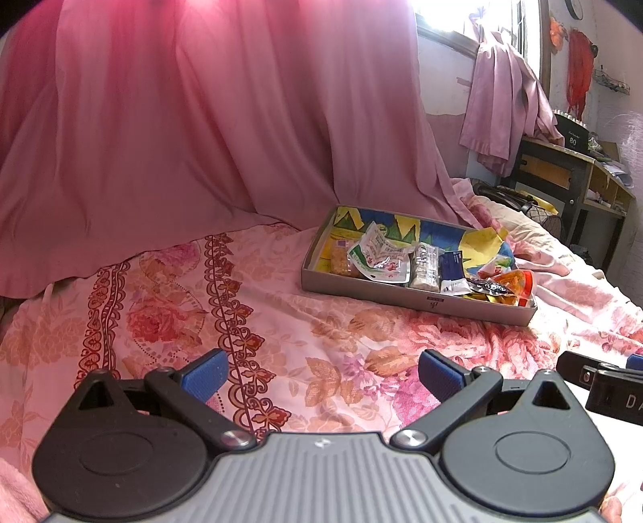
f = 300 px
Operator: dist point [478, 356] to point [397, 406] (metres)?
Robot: approx. 0.140 m
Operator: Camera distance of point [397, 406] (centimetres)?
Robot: approx. 26.2 cm
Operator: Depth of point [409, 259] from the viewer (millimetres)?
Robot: approx. 461 mm
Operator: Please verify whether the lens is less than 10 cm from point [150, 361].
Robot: nope
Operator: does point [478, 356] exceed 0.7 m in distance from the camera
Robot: nope
